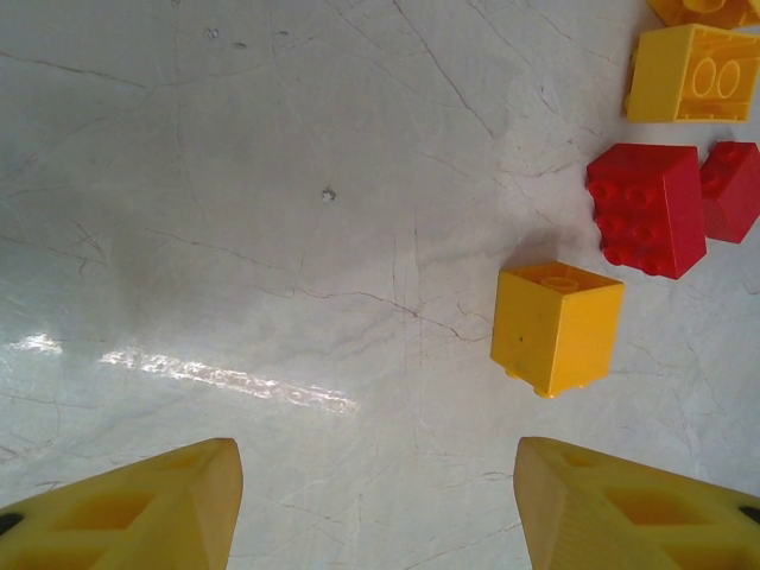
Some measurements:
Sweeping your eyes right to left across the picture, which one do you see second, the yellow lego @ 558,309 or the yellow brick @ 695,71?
the yellow lego
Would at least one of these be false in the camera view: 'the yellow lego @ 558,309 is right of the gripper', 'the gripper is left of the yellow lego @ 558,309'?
no
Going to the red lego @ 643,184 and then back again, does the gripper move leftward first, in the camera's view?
no
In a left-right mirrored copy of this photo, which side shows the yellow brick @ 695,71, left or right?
left
